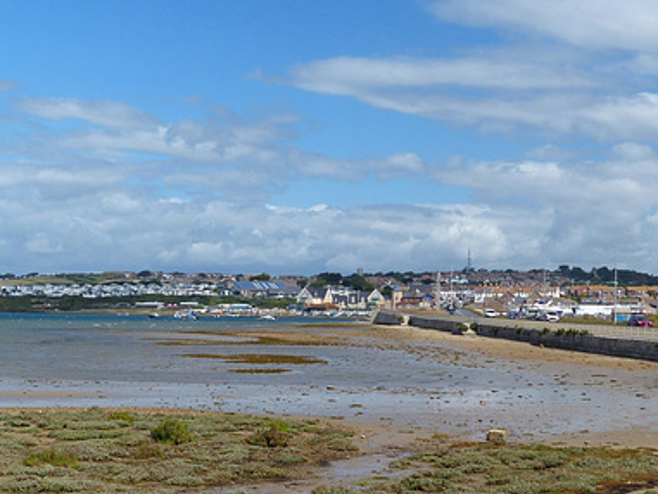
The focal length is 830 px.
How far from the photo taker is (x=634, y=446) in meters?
21.5

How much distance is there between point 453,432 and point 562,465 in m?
6.25

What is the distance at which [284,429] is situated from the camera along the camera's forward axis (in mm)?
22867

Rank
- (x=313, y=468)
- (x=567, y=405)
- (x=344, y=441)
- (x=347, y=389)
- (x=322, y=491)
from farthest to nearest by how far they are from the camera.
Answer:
(x=347, y=389) > (x=567, y=405) > (x=344, y=441) > (x=313, y=468) > (x=322, y=491)

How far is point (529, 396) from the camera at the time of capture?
3510 centimetres

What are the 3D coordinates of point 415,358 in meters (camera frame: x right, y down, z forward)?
(6.46, 8.38, 61.34)

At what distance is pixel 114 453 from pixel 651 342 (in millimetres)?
46416

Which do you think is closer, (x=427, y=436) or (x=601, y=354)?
(x=427, y=436)

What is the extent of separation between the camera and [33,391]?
35.6 metres

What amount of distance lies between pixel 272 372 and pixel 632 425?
25.4 m

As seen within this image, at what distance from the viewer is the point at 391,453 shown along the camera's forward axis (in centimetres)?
2028

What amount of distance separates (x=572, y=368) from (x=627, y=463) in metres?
33.9

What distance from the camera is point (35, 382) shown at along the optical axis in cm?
3964

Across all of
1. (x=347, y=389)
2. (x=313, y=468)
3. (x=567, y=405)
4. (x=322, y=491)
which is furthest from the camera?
(x=347, y=389)

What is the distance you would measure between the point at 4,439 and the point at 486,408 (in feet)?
56.0

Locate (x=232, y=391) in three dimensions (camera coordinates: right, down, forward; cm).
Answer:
(-434, 650, 3674)

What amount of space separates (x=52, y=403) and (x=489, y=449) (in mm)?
17956

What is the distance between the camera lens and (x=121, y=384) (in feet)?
130

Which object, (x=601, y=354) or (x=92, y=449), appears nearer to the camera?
(x=92, y=449)

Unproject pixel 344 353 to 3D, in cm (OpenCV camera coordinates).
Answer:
(127, 872, 6695)

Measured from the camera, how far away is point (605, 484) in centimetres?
1618

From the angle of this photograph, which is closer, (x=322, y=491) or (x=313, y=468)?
(x=322, y=491)

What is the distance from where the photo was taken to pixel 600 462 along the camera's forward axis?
18.3m
